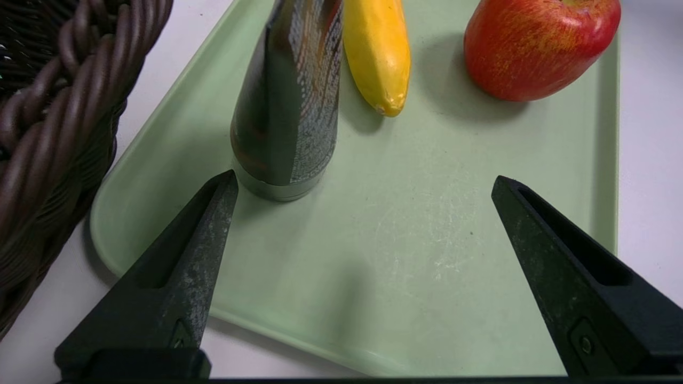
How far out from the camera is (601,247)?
0.085 metres

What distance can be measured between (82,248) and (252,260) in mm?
77

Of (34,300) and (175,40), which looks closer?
(34,300)

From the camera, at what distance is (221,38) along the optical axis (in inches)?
8.14

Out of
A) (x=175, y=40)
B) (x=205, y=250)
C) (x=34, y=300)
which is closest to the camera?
(x=205, y=250)

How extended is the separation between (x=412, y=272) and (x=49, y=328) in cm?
16.9

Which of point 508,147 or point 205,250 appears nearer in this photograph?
point 205,250

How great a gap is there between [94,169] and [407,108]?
0.564 ft

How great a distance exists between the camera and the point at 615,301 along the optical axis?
7.1 centimetres

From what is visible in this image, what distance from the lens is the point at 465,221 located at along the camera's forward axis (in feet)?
0.664

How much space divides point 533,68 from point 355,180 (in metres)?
0.119

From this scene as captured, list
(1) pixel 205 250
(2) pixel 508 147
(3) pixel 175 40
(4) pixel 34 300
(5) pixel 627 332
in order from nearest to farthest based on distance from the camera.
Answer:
(5) pixel 627 332 < (1) pixel 205 250 < (4) pixel 34 300 < (3) pixel 175 40 < (2) pixel 508 147

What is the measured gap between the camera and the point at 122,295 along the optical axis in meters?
0.071

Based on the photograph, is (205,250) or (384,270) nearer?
(205,250)

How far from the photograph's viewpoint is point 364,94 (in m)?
0.201

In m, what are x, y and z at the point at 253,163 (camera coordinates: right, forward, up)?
(-0.033, 0.131, 0.012)

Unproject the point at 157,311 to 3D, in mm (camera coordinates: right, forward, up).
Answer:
(-36, 68, -23)

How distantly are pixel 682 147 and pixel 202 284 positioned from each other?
355mm

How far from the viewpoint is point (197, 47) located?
208 millimetres

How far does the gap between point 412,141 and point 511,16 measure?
8.5 centimetres

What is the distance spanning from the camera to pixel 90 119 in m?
0.084

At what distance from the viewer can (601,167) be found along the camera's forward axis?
0.778ft

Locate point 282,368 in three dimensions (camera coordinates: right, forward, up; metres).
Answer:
(-0.027, 0.158, -0.081)
